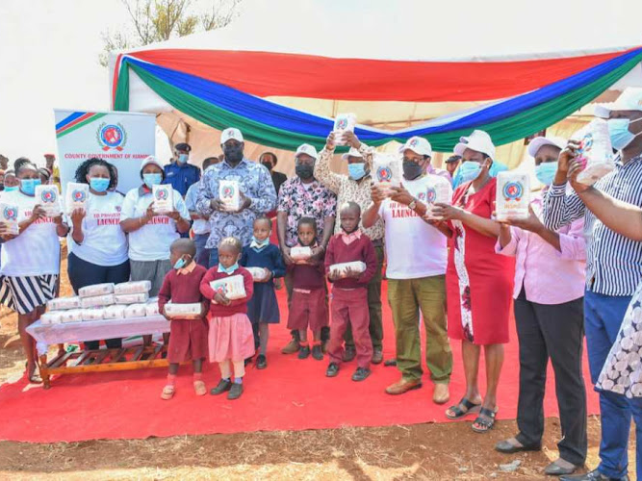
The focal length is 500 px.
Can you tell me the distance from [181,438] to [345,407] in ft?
4.10

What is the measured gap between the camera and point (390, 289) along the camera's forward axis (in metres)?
4.18

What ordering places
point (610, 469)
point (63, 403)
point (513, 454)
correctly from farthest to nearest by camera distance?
point (63, 403) → point (513, 454) → point (610, 469)

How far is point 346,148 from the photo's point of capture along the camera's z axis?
19.5 ft

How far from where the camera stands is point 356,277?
4424 millimetres

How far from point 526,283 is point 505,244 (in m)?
0.27

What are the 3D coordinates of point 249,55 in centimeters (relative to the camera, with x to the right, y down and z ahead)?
(-77, -201, 541)

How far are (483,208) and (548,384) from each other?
1.94 meters

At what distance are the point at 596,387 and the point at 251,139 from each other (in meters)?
4.28

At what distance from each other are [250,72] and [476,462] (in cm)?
433

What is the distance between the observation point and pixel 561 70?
5.27 meters

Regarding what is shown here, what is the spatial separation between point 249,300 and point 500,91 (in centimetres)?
347

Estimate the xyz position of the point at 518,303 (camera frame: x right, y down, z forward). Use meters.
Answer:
(1.24, 0.40, 3.12)

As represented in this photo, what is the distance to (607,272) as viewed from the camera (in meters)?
2.39

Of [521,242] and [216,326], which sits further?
[216,326]

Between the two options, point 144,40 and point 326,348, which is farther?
point 144,40

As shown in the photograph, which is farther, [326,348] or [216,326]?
[326,348]

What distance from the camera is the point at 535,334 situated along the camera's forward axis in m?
3.09

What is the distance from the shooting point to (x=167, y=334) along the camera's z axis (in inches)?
209

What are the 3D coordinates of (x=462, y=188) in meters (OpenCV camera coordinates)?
(1.04, -0.39, 3.66)

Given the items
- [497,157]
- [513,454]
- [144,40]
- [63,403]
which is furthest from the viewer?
[144,40]

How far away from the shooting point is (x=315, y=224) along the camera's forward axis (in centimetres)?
493

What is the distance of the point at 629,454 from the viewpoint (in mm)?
3260
